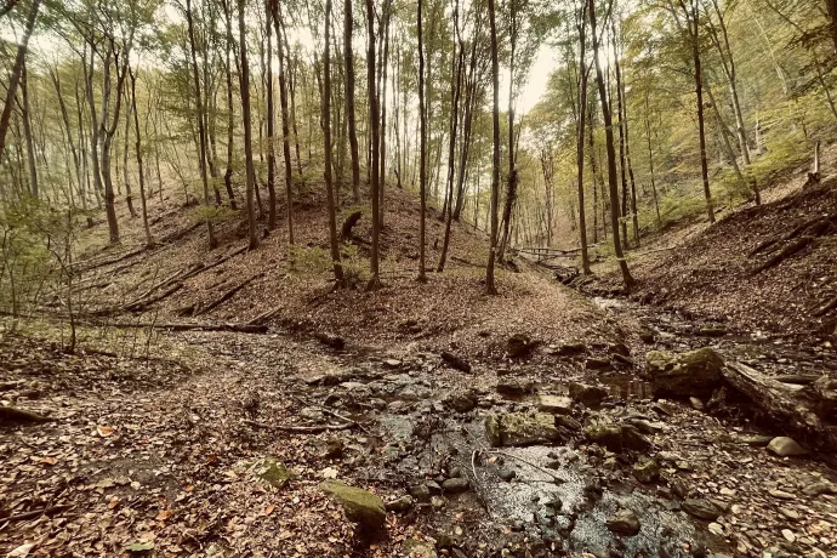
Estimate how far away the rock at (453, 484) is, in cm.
494.1
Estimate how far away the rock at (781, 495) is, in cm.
455.9
